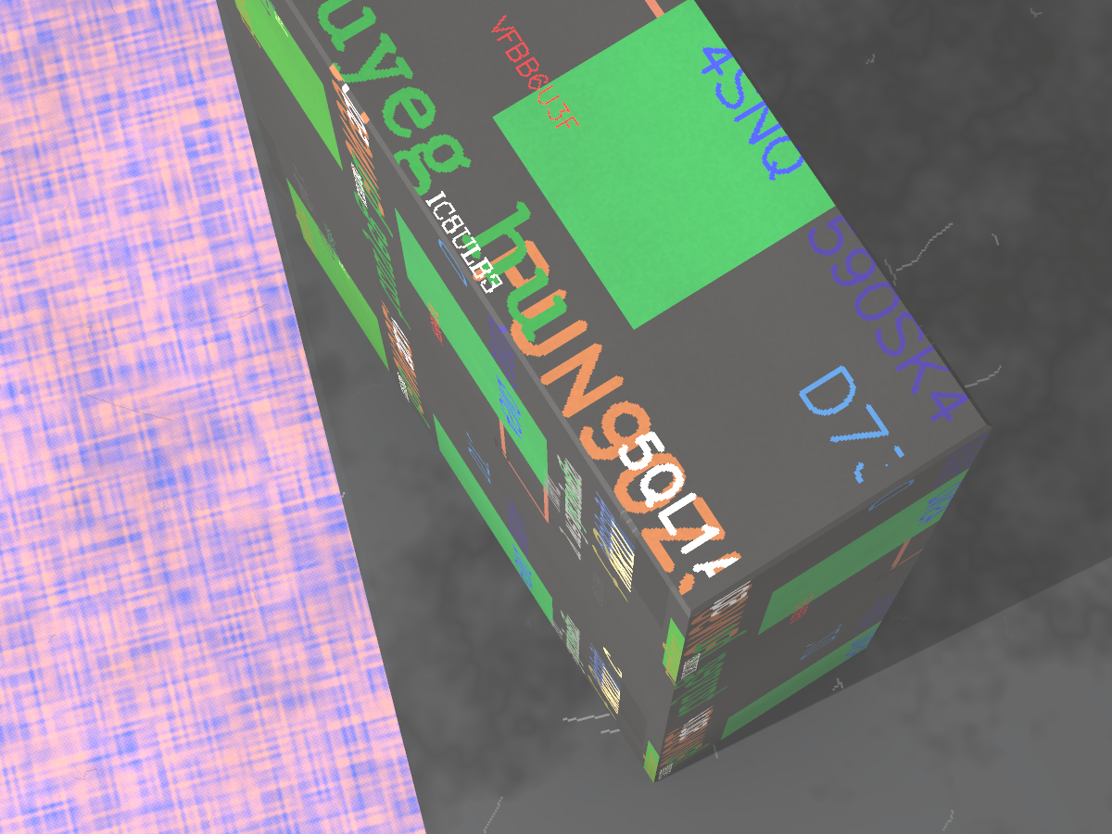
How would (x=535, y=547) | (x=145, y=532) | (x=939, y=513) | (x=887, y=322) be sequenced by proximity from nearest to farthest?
(x=887, y=322), (x=939, y=513), (x=535, y=547), (x=145, y=532)

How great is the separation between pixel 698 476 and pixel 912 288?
0.238 meters

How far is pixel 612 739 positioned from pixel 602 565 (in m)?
0.151

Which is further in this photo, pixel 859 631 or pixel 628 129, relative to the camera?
pixel 859 631

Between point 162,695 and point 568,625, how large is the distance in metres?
0.683

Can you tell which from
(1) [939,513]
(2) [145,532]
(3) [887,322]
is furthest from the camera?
(2) [145,532]

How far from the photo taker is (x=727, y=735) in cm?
67.4

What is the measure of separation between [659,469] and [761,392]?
2.0cm

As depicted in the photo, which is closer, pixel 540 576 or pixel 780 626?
pixel 780 626

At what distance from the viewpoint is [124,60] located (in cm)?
137.4

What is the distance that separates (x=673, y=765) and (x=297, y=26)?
22.8 centimetres

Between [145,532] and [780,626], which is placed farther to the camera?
[145,532]

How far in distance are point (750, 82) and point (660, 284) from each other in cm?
3.7

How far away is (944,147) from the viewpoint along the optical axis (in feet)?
2.325

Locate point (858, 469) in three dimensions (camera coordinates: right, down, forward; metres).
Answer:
(0.047, 0.008, 0.473)

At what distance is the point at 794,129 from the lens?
27.95 inches

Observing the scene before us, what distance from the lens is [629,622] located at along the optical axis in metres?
0.543

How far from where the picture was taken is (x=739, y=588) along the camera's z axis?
1.546 ft

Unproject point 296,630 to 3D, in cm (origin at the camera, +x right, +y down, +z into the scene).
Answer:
(-11.3, 9.3, 131.0)

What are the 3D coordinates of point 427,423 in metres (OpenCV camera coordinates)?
(-0.029, 0.002, 0.682)

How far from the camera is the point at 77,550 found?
1.319m

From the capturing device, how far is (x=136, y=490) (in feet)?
4.349

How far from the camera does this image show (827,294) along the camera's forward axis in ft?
1.575
